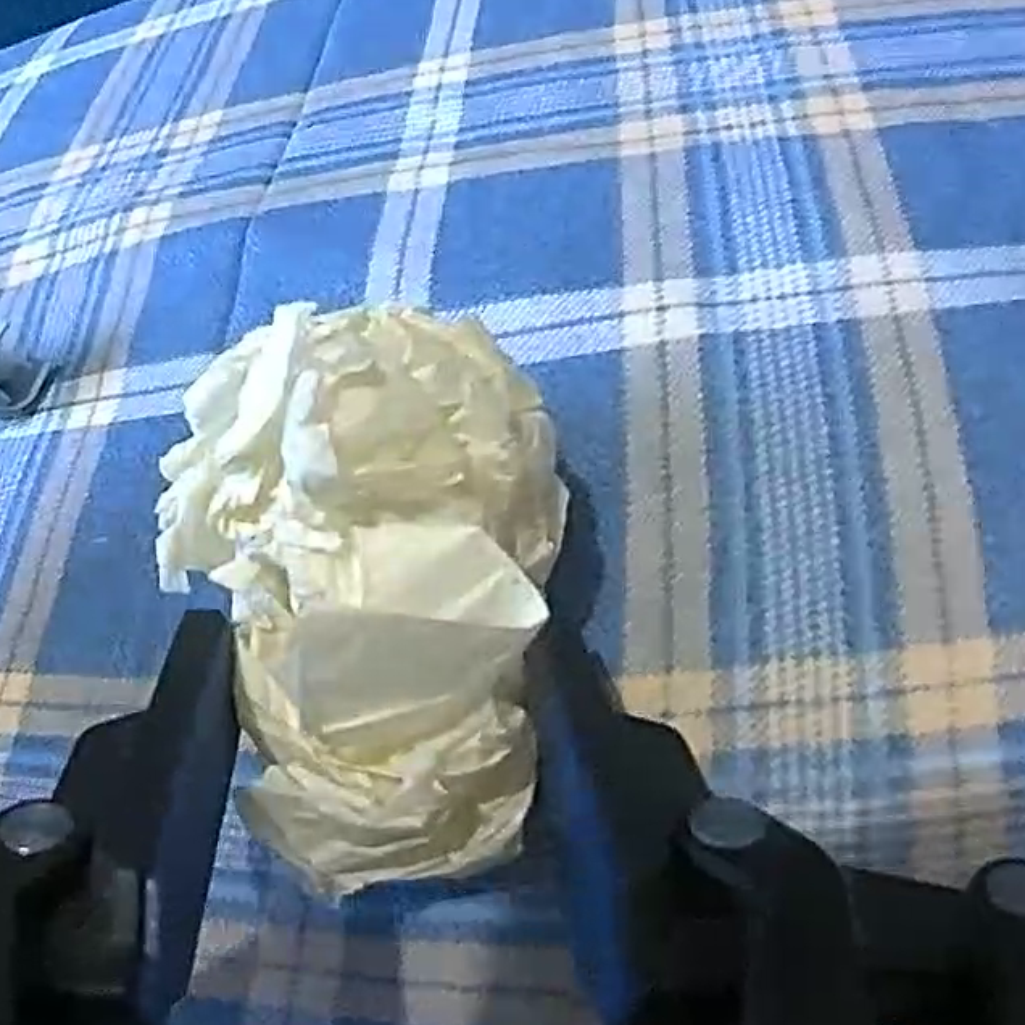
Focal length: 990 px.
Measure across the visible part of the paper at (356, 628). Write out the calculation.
Actual span ≈ 7.0 cm
Endpoints: (348, 891), (368, 308)
Apparent span = √((368 − 348)² + (891 − 308)²) = 583 px
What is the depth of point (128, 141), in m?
0.260
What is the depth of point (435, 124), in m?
0.214
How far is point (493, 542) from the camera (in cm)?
10.6
